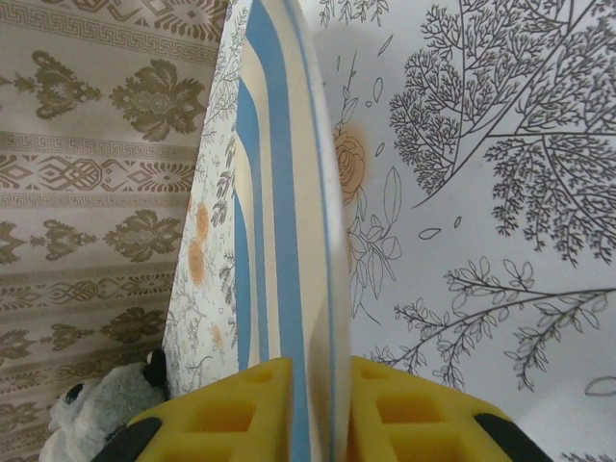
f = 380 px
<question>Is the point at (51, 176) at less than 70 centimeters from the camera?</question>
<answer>yes</answer>
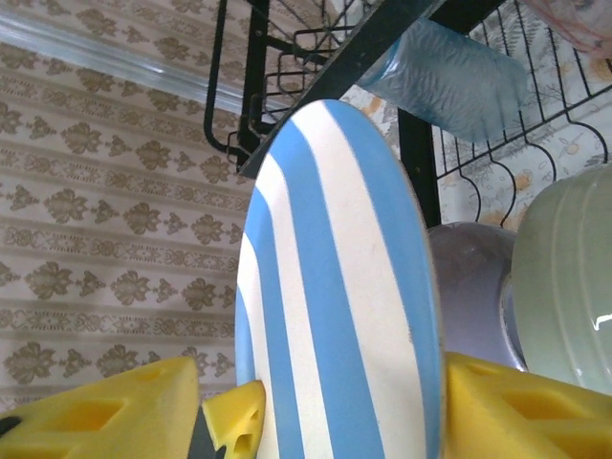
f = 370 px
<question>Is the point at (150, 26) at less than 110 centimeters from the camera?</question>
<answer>yes</answer>
